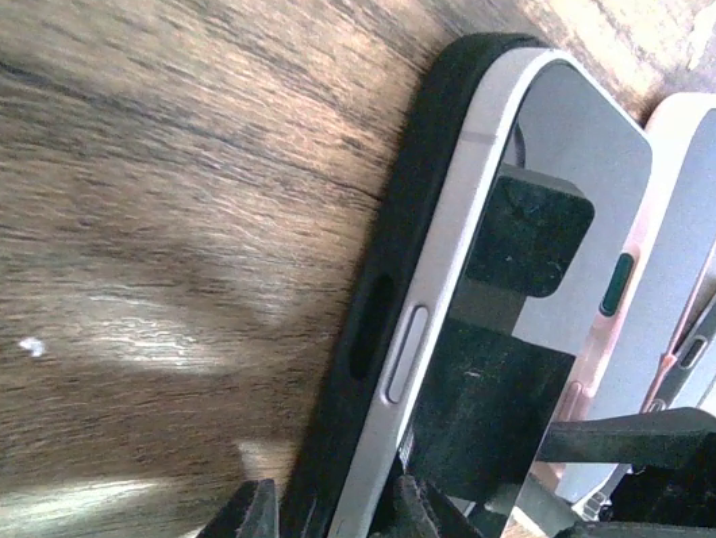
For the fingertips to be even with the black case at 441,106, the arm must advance 1.7 centimetres.
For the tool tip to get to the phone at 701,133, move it 9.9 centimetres to the right, 5.7 centimetres up and 7.7 centimetres forward.
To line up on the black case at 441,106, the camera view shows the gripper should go up.
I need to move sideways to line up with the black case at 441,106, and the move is 1.6 centimetres to the right.
